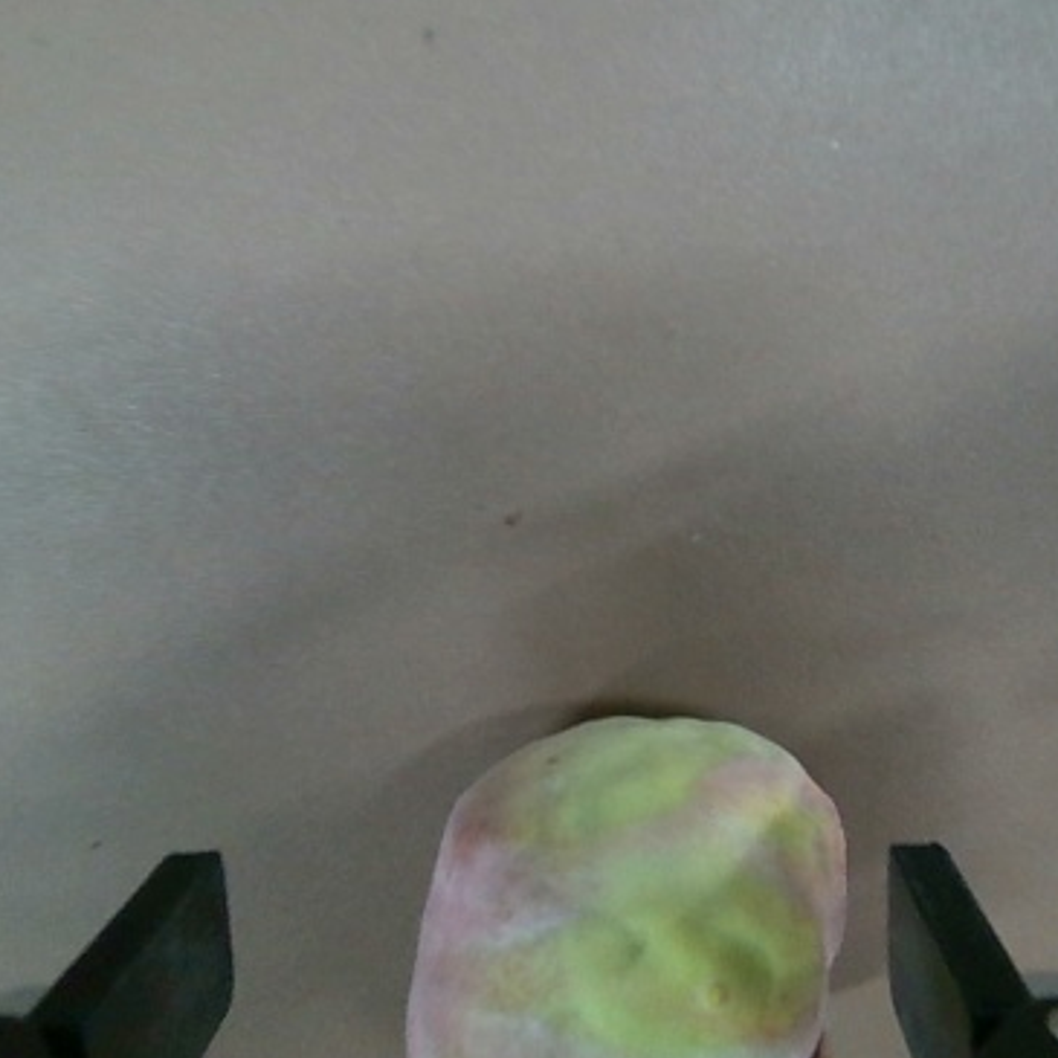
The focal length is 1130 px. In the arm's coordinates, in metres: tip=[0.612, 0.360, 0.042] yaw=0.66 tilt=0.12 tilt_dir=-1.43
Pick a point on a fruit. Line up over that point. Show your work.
Fruit: pixel (627, 946)
Spot straight below the gripper: (559, 867)
Offset right in the image ~ 0.012 m
Offset up in the image ~ -0.003 m
Image right, in the arm's axes = (cos(yaw), sin(yaw)) = (cos(0.66), sin(0.66)) = (0.790, 0.613)
Image up, in the arm's axes = (-sin(yaw), cos(yaw)) = (-0.613, 0.790)
Move = offset right * image right + offset up * image up = 0.012 * (0.790, 0.613) + (-0.003) * (-0.613, 0.790) = (0.011, 0.005) m
Target = tip + move = (0.612, 0.360) + (0.011, 0.005) = (0.623, 0.365) m
Length of the move = sqrt(0.011**2 + 0.005**2) = 0.012 m
Already lined up (within 0.02 m)? 0.012 < 0.02, so yes
